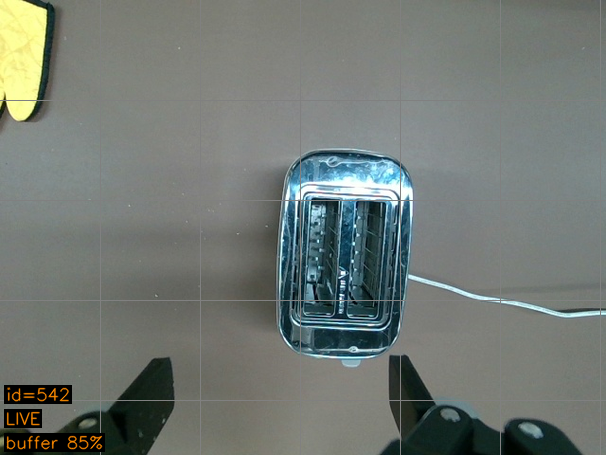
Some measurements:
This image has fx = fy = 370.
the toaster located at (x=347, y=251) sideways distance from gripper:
right: 2.5 in
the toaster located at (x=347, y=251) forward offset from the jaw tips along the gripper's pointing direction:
10.6 in
